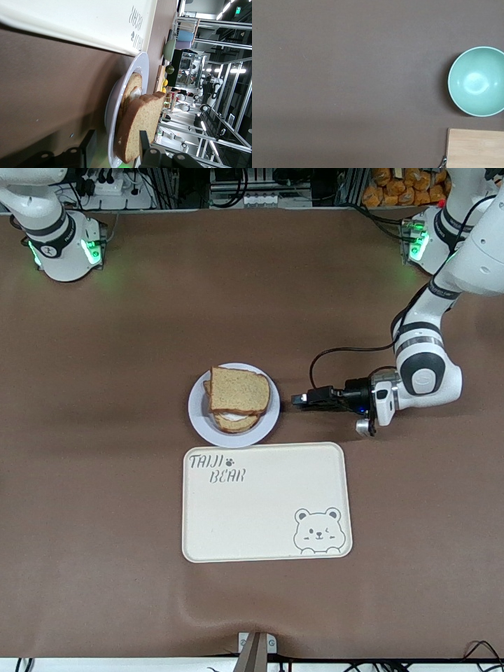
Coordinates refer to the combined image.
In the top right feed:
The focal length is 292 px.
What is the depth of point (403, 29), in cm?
59.9
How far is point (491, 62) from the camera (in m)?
0.575
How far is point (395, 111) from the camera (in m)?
0.611
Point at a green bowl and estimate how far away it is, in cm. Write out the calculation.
Pixel: (483, 81)
Edge pixels: (482, 47), (482, 116)
Apparent size = 116 - 47 = 69 px
Real size: about 13.4 cm
Depth = focal length * real size / apparent size = 292 * 13.4 / 69 = 56.7 cm
